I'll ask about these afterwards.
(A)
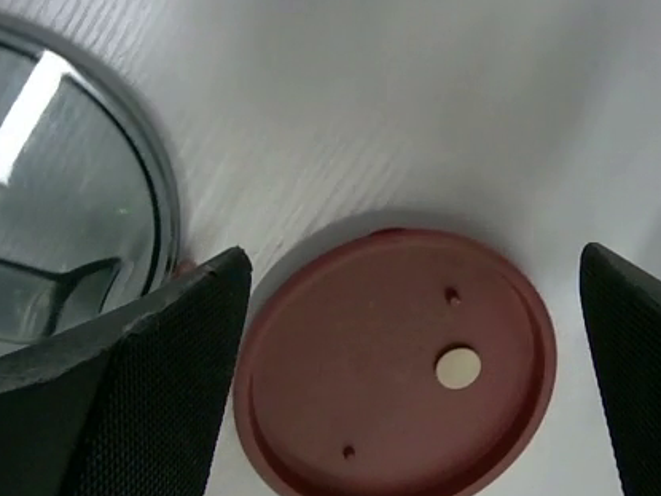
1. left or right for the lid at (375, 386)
left
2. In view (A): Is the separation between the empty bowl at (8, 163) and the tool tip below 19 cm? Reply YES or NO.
YES.
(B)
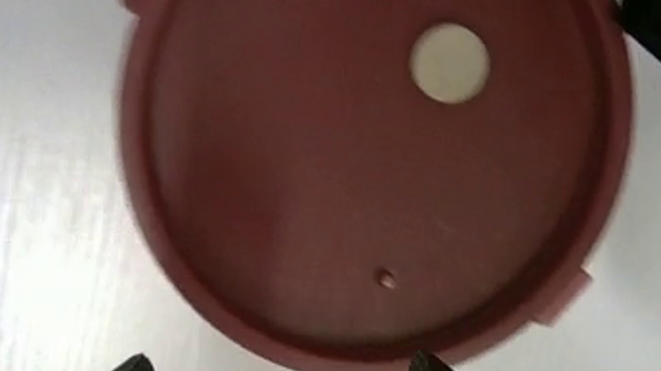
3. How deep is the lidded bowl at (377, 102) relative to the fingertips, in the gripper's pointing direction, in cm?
9.1
